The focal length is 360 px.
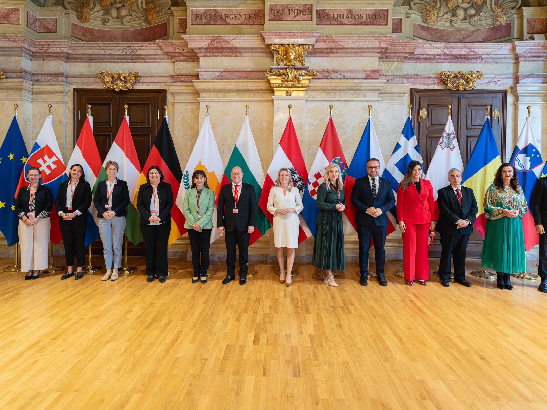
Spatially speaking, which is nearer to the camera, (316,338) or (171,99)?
(316,338)

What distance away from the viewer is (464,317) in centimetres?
367

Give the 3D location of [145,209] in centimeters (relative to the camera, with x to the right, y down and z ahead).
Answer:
(-178, 6, 503)

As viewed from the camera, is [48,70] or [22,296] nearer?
[22,296]

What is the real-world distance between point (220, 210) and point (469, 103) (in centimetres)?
492

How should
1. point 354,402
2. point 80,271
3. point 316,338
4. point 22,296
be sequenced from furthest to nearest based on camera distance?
1. point 80,271
2. point 22,296
3. point 316,338
4. point 354,402

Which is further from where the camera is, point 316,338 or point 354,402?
point 316,338

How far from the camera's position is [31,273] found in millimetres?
5322

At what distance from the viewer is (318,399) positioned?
230cm

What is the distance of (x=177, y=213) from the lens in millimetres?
5432

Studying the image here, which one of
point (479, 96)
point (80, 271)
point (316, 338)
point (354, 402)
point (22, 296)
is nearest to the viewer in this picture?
point (354, 402)

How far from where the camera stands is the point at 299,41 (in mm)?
5878

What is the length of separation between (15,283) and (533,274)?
7444 millimetres

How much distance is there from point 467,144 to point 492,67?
1.43 meters

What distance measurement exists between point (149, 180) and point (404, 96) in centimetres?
462

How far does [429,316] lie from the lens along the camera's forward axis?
3.71 meters

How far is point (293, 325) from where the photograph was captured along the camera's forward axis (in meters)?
3.51

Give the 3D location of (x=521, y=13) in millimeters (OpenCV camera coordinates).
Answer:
(4538, -3504, 6338)

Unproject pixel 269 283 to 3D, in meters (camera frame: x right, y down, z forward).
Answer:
(-0.05, 1.10, 4.96)

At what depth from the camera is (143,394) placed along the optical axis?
2.38 meters

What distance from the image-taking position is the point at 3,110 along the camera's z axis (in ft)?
21.2

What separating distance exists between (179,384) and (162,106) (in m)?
5.34

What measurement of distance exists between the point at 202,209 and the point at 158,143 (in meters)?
1.42
